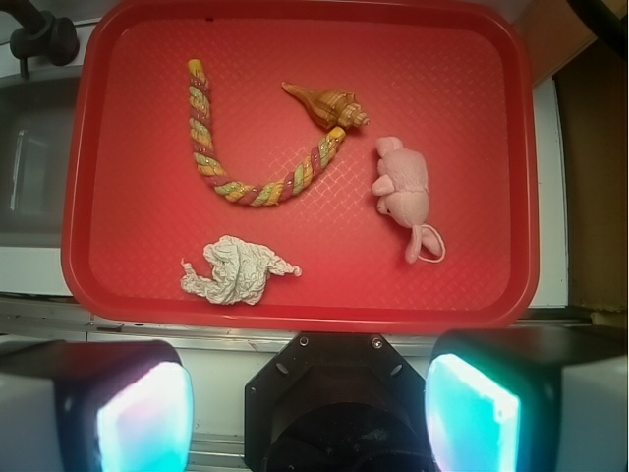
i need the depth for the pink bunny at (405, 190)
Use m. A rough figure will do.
0.25

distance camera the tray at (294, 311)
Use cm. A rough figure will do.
27

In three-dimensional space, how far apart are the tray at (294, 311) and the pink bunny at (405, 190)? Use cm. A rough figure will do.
13

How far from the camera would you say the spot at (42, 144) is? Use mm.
304

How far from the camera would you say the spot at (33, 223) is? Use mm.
301

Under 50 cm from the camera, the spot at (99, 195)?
yep

